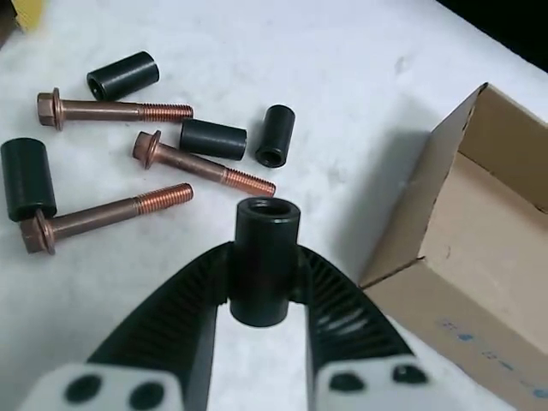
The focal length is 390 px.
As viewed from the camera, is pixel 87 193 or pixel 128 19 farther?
pixel 128 19

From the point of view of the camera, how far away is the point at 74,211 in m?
0.174

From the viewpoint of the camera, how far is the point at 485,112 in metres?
0.243

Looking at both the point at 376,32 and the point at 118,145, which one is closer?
the point at 118,145

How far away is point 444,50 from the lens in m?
0.330

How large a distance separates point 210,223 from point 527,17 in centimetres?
51.2

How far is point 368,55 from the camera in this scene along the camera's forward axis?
0.296 meters

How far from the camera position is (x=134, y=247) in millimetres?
175

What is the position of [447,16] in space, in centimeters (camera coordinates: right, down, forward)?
(15.2, -17.5, 35.8)

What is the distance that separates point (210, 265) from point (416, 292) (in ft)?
0.330

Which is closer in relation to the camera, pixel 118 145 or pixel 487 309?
pixel 487 309

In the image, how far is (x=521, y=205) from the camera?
0.871ft

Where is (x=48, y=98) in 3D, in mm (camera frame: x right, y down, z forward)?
(-109, -50, 180)

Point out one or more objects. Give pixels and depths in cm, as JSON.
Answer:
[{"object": "black sleeve", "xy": [264, 257], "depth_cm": 11.5}]

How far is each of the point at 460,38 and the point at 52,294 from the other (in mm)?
366

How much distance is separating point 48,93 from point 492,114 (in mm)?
249

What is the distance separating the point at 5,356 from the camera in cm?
14.1

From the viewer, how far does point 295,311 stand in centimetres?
18.5
